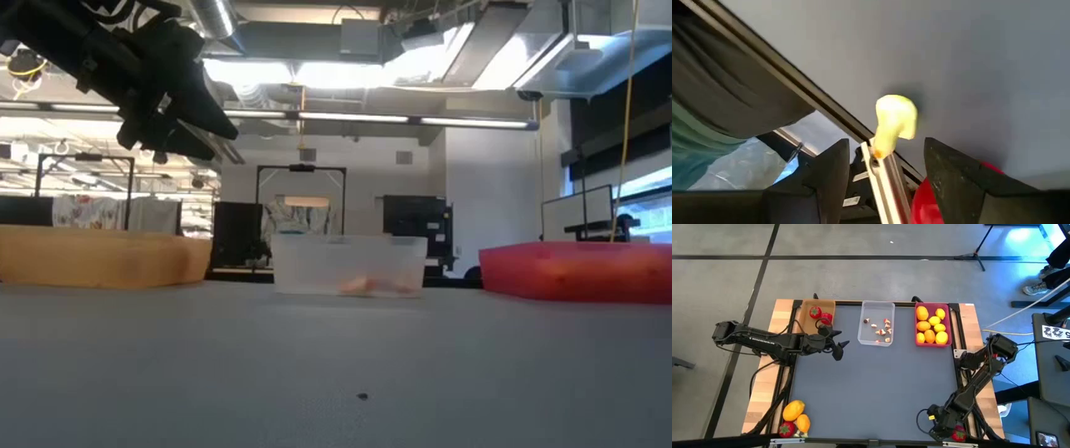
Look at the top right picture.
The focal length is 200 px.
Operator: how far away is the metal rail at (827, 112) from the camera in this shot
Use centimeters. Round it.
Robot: 15 centimeters.
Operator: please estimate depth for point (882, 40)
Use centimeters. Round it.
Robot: 10 centimeters.
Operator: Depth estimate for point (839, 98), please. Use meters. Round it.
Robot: 0.14 meters.
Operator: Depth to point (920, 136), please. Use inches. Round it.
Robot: 6 inches.
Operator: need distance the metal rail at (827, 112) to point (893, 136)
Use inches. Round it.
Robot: 2 inches.
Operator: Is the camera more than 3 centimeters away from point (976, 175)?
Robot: Yes.
